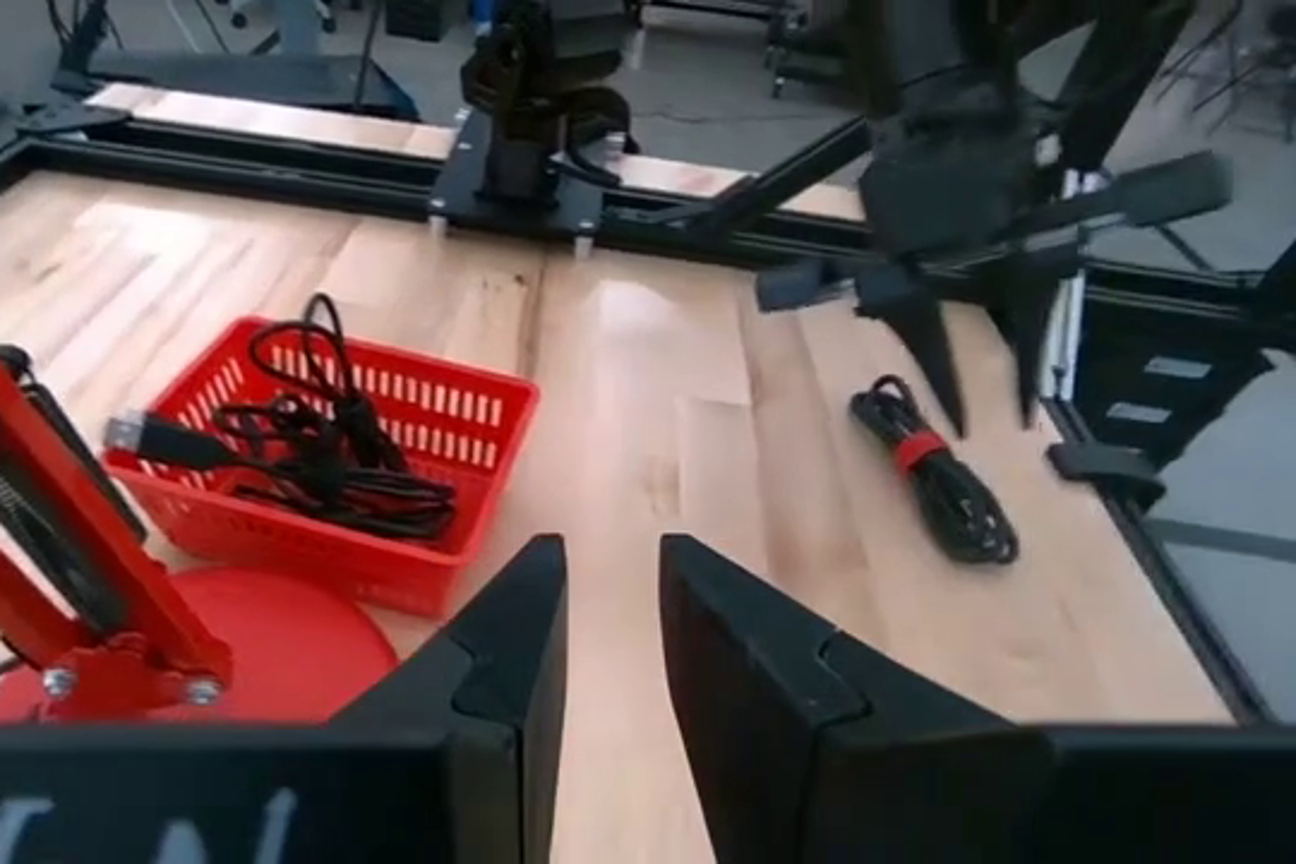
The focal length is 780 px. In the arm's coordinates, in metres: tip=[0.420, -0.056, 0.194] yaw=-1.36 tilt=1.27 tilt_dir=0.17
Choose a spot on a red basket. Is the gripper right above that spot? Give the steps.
Red basket: pixel (337, 469)
Going straight down, the gripper lands: below the image
Gap right in the image ≈ -0.081 m
Gap up in the image ≈ 0.172 m
Image right, in the arm's axes = (cos(yaw), sin(yaw)) = (cos(-1.36), sin(-1.36)) = (0.209, -0.978)
Image up, in the arm's axes = (-sin(yaw), cos(yaw)) = (0.978, 0.209)
Move = gap right * image right + gap up * image up = -0.081 * (0.209, -0.978) + 0.172 * (0.978, 0.209) = (0.151, 0.115) m
New position = tip + move = (0.420, -0.056) + (0.151, 0.115) = (0.571, 0.059) m
Length of the move = sqrt(0.151^2 + 0.115^2) = 0.190 m
Lined up (within 0.02 m)? 0.190 >= 0.02, so no
